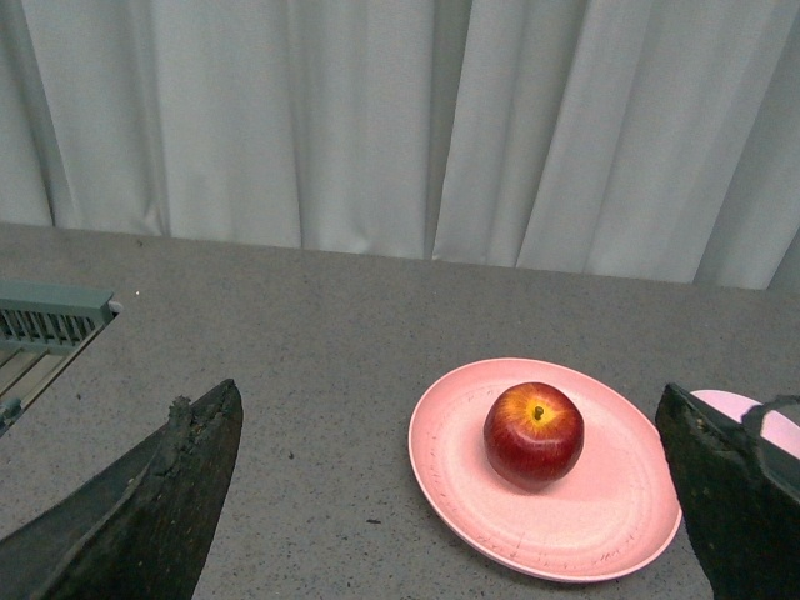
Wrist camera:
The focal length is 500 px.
Operator: To grab the plate near (604, 521), do I steer left or right?
Robot: Right
Operator: Determine if the end effector, advanced 10 cm along its pointing direction, would still be short of the apple.
Robot: Yes
Operator: lateral offset of the apple from the gripper fingers?
Robot: Right: 9.4 cm
Operator: would 10 cm of forward travel leave the gripper short of the plate near (604, 521)
Robot: Yes
